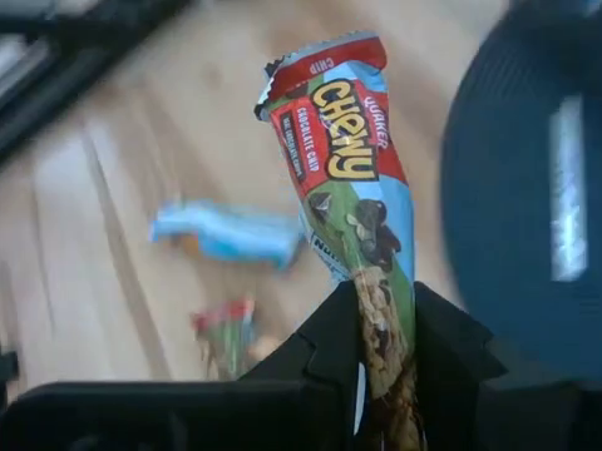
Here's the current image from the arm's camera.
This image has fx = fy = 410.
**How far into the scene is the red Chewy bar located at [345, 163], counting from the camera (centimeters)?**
9.6

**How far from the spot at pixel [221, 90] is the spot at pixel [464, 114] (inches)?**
7.8

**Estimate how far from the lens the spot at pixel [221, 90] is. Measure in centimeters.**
34.2

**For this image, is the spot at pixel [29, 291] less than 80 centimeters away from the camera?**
Yes

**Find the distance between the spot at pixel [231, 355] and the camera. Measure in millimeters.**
241

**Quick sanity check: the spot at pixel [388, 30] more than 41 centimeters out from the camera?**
No

